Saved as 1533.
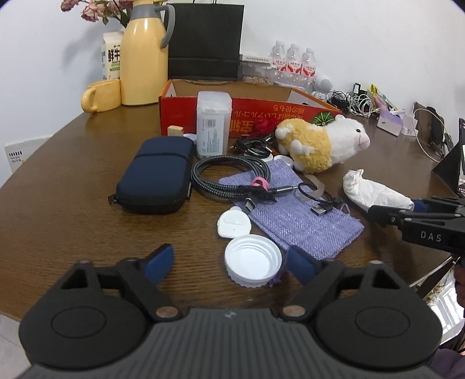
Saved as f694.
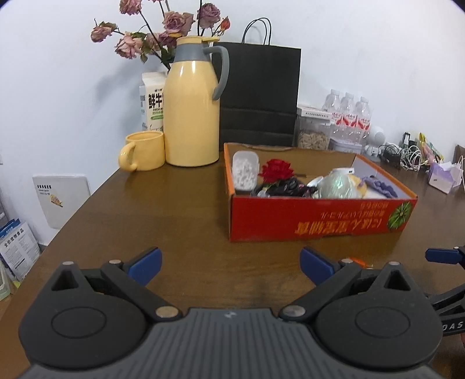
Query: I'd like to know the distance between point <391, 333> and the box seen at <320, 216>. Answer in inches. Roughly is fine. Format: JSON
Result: {"answer_in": 9}
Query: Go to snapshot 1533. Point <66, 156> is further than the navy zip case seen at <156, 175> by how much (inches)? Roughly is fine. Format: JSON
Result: {"answer_in": 3}
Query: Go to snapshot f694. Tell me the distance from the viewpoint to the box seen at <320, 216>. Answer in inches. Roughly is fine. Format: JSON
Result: {"answer_in": 11}
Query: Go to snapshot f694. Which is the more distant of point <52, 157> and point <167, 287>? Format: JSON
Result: {"answer": "point <52, 157>"}
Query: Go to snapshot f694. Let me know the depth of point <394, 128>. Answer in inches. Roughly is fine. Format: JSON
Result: {"answer_in": 27}
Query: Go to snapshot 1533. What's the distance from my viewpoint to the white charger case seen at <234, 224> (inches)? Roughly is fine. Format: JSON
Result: {"answer_in": 7}
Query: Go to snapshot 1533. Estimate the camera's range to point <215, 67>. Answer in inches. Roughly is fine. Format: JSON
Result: {"answer_in": 24}
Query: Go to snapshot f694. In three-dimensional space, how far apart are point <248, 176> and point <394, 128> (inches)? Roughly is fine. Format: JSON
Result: {"answer_in": 31}
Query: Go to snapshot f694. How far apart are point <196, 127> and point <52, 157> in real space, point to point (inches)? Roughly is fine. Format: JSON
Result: {"answer_in": 32}
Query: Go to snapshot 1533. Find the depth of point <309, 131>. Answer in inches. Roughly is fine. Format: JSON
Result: {"answer_in": 10}
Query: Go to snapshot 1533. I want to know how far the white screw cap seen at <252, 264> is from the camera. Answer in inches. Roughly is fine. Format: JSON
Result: {"answer_in": 6}
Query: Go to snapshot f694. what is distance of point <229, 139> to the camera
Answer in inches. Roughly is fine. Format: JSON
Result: {"answer_in": 25}
